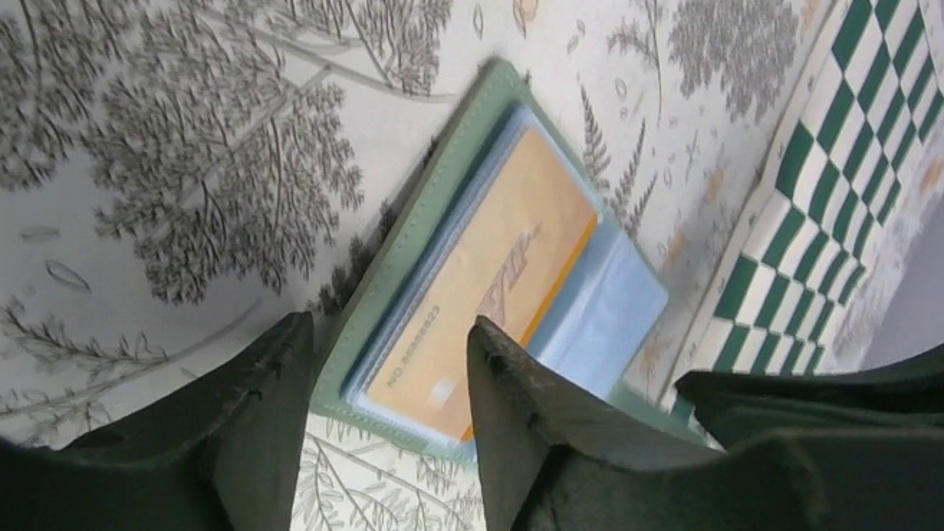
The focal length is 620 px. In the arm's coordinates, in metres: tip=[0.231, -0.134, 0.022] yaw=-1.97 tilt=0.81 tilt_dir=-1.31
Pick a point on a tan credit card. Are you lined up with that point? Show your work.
Tan credit card: pixel (510, 257)
Spot straight below the gripper: (353, 306)
Error right in the image ≈ 0.055 m
Error up in the image ≈ 0.000 m
Image right, in the arm's axes = (cos(yaw), sin(yaw)) = (cos(-1.97), sin(-1.97)) = (-0.389, -0.921)
Image up, in the arm's axes = (-sin(yaw), cos(yaw)) = (0.921, -0.389)
Move = error right · image right + error up · image up = 0.055 · (-0.389, -0.921) + 0.000 · (0.921, -0.389) = (-0.021, -0.051) m
Target = tip + move = (0.231, -0.134) + (-0.021, -0.051) = (0.210, -0.185) m
Length of the move = √((-0.021)² + (-0.051)²) = 0.055 m
Lined up (within 0.02 m)? 0.055 ≥ 0.02, so no
